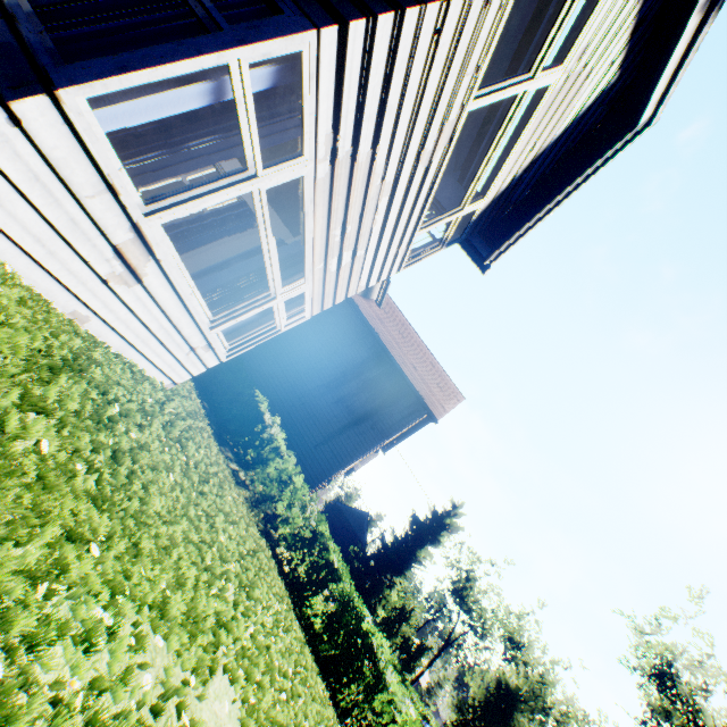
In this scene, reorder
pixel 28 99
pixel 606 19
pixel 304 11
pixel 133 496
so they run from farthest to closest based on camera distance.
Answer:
pixel 606 19 > pixel 133 496 > pixel 304 11 > pixel 28 99

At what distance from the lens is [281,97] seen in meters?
3.09

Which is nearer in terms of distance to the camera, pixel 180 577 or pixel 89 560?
pixel 89 560

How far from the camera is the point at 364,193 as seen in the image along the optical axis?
421 centimetres

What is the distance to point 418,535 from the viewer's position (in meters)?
33.4

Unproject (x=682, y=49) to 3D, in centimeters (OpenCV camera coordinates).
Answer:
(400, -394, 456)

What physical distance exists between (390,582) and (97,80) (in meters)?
36.0

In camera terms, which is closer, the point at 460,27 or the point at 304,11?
the point at 304,11

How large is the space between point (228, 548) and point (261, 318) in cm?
339

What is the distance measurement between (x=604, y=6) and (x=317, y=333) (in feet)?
42.7

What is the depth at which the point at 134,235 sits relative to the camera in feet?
9.66

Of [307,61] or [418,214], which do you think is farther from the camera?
[418,214]

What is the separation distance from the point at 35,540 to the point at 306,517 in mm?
8401

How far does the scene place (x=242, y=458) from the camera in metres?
9.79

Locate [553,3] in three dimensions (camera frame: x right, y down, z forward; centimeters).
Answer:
(250, -473, 478)

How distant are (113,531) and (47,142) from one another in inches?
95.5

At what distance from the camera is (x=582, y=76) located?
4770 millimetres

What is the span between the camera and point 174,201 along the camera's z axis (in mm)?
2943

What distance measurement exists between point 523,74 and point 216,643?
21.8 ft

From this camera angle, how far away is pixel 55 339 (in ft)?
8.29

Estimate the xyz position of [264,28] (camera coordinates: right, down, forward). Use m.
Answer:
(-0.64, -2.16, 2.35)

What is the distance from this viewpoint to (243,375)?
35.1 ft

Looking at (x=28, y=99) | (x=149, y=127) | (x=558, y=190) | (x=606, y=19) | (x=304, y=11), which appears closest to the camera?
(x=28, y=99)
